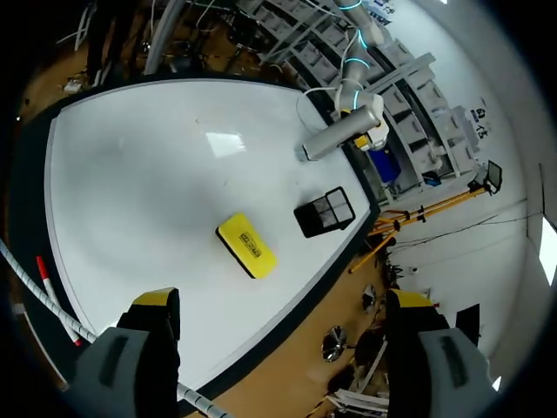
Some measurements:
(1) Need the closer of the point at <190, 350> and the holder at pixel <325, 211> to the camera.
Solution: The point at <190, 350>.
(2) The eraser at pixel <246, 245> vs the point at <398, 209>: is the first one nearer the camera? Answer yes or no.
Solution: Yes.
(3) How much distance lies between the holder at pixel <325, 211> and the eraser at pixel <246, 245>, point to point (cm)?
Solution: 16.4 centimeters.
(4) how far away is the point at <315, 258> from the camera in this shot
Answer in cm.
Solution: 40.9 centimeters.
(5) Is distance camera to the point at <345, 173> smaller than 100 centimeters? Answer yes or no.
Solution: Yes.
(6) The point at <414, 183> closer than 260 centimeters to the lens? Answer yes or no.
Solution: Yes.
